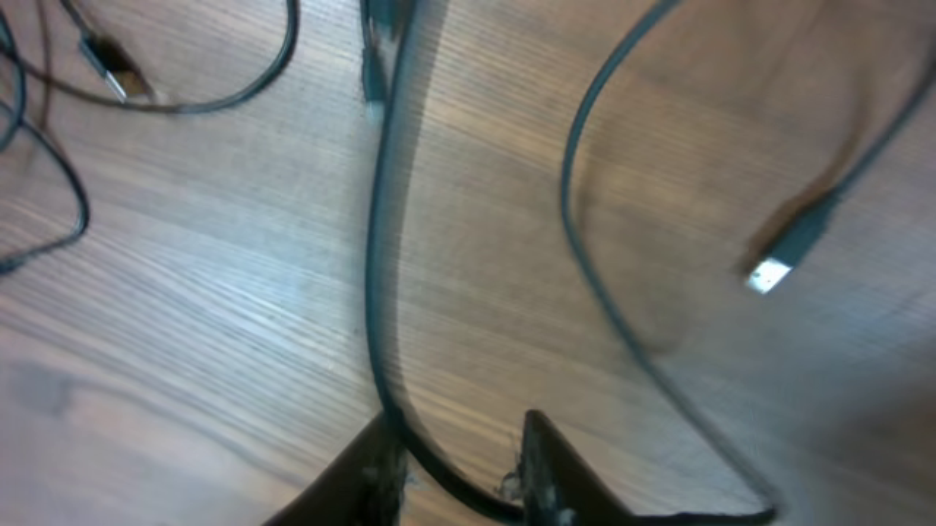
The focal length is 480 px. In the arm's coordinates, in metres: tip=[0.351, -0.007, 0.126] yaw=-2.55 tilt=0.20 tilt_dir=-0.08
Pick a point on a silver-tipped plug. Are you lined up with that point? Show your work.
Silver-tipped plug: pixel (768, 273)
Spot straight below the gripper: (513, 241)
Gap right in the picture: about 0.115 m
Gap up in the picture: about -0.008 m
Picture right, in the arm's axes = (cos(yaw), sin(yaw)) = (cos(-2.55), sin(-2.55)) = (-0.830, -0.558)
Picture up, in the arm's axes = (-sin(yaw), cos(yaw)) = (0.558, -0.830)
Move = gap right * picture right + gap up * picture up = 0.115 * (-0.830, -0.558) + (-0.008) * (0.558, -0.830) = (-0.100, -0.058) m
Goal = tip + move = (0.351, -0.007) + (-0.100, -0.058) = (0.251, -0.065) m
Length of the move = sqrt((-0.100)^2 + (-0.058)^2) = 0.116 m
Lined up (within 0.02 m)? 0.116 >= 0.02, so no
